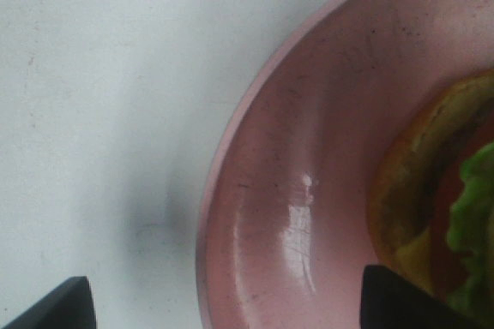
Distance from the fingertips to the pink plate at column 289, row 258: 45 millimetres.
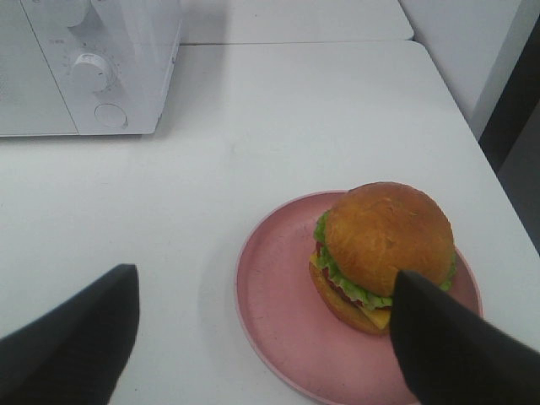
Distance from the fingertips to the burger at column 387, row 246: 207 millimetres.
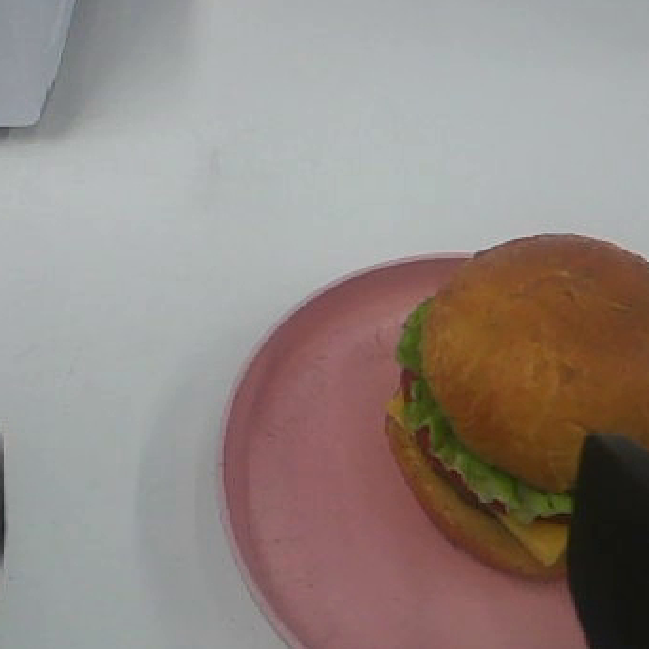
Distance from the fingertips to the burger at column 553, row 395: 206 millimetres.
